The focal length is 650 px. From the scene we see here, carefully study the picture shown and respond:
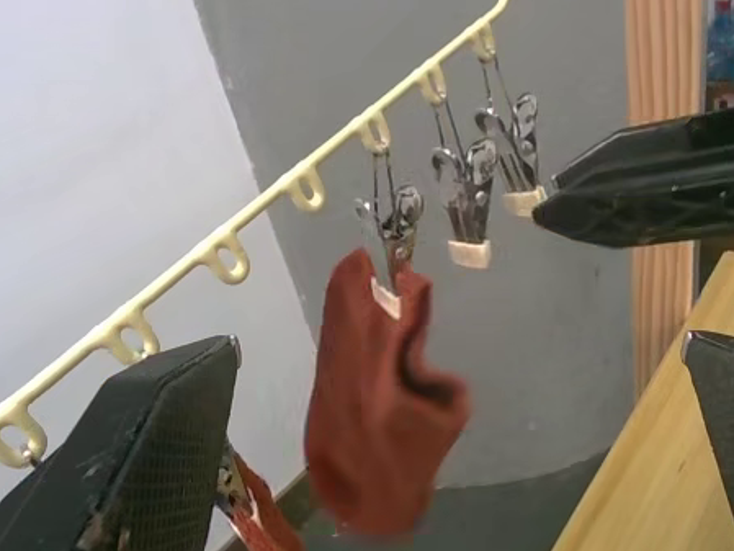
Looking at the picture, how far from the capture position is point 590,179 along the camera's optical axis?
18.0cm

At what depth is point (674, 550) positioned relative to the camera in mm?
322

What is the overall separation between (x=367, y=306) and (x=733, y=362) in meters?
0.154

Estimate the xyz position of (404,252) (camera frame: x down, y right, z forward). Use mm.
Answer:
(-7, 12, 209)

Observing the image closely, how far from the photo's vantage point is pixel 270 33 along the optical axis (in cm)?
88.6

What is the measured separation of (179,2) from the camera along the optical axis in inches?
35.95

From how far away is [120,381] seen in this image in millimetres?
81

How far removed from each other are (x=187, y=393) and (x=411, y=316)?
0.140m

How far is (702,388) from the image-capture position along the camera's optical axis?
99 mm

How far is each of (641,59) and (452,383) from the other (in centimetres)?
30.4

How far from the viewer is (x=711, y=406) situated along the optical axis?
0.095 m

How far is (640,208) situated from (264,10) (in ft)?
2.640

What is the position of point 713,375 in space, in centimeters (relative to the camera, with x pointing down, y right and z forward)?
(1.5, 5.3, 9.3)

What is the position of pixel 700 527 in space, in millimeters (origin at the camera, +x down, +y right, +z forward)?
(136, 180, 329)

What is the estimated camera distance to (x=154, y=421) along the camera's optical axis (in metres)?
0.072

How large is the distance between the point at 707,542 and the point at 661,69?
28.9 centimetres

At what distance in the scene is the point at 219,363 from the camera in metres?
0.098
